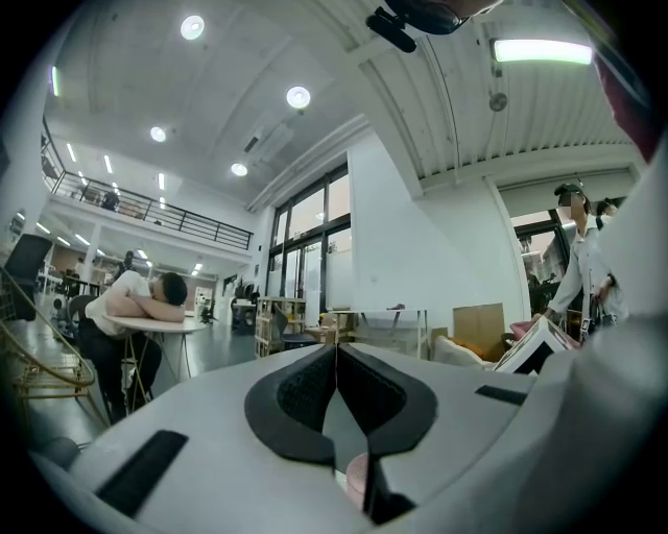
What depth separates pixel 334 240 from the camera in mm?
3437

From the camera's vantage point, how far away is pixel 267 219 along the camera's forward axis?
4.953m

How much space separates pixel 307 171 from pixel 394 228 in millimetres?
3209

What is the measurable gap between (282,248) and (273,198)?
1991 millimetres

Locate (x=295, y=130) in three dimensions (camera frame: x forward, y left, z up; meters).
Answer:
(3.327, 1.024, 3.576)

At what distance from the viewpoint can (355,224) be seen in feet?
9.112

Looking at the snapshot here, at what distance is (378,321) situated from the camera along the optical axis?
2007mm

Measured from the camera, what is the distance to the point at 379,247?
7.863 ft

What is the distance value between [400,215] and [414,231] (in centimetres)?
35.7

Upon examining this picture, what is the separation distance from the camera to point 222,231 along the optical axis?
4667mm

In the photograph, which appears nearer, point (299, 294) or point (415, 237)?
point (415, 237)

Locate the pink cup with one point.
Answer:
(355, 476)

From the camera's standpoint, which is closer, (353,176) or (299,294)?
(353,176)

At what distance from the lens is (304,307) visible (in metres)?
2.211

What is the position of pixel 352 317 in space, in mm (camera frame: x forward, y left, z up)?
(2204, -251, -739)

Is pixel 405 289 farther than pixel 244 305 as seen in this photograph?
No

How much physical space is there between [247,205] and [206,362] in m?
5.534

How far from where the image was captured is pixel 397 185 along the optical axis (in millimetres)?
2364
